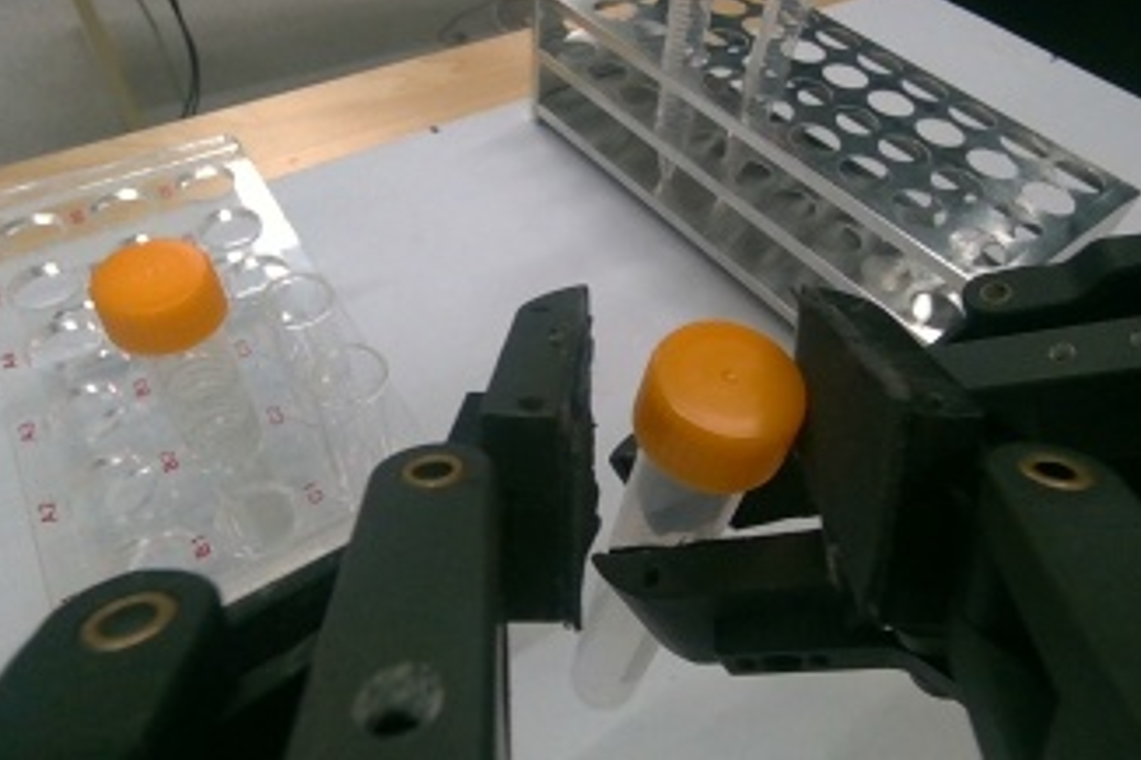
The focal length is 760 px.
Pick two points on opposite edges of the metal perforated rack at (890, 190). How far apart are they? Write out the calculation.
Real size ≈ 12.1 cm
Opposite edges: (734, 274), (865, 39)
Size in the image = √((865 - 734)² + (274 - 39)²) = 269 px
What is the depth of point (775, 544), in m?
0.10
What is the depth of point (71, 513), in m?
0.16
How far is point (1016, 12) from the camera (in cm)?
101.4
